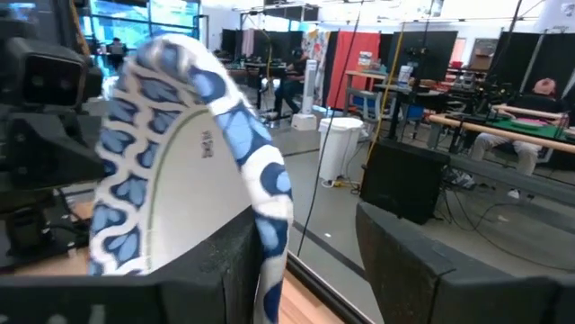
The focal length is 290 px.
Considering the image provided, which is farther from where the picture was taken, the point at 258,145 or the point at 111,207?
the point at 111,207

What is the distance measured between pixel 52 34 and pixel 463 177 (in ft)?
9.594

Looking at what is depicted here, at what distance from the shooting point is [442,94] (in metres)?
2.671

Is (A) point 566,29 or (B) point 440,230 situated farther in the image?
(A) point 566,29

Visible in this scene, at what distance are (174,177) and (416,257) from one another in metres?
0.158

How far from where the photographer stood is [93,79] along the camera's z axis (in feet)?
0.896

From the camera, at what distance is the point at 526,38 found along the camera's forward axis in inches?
132.60

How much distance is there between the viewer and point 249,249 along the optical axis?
0.079 metres

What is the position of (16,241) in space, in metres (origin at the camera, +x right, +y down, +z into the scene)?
(-0.453, 0.131, 0.485)

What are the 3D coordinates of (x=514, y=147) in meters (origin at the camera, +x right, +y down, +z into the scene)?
(1.816, -0.131, 2.289)

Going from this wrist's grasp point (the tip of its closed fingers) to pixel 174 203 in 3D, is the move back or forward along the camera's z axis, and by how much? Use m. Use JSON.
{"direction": "forward", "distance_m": 0.080}

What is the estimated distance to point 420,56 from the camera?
2.666 meters

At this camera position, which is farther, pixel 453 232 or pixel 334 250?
pixel 453 232

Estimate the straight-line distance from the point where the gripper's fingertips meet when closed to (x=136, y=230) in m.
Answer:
0.146

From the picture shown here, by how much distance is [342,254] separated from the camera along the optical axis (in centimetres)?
195.9

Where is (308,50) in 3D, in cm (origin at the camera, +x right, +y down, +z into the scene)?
(38.1, -189.4, 488.3)

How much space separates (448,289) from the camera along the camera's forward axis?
2.21 inches

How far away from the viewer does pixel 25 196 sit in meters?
0.462

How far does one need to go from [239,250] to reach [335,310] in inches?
18.06

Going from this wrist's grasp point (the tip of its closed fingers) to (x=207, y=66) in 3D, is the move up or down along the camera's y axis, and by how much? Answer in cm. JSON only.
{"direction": "up", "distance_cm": 5.5}

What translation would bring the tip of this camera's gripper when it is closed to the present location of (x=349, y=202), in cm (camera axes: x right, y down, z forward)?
(57.4, 33.9, 255.0)

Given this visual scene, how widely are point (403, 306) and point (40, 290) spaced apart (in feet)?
0.242

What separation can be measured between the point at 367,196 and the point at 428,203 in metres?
0.482

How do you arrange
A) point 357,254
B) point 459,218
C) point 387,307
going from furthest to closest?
point 459,218 > point 357,254 > point 387,307

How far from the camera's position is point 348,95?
498.8 centimetres

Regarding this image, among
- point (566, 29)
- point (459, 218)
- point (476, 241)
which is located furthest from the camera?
point (566, 29)

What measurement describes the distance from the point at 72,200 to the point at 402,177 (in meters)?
2.201
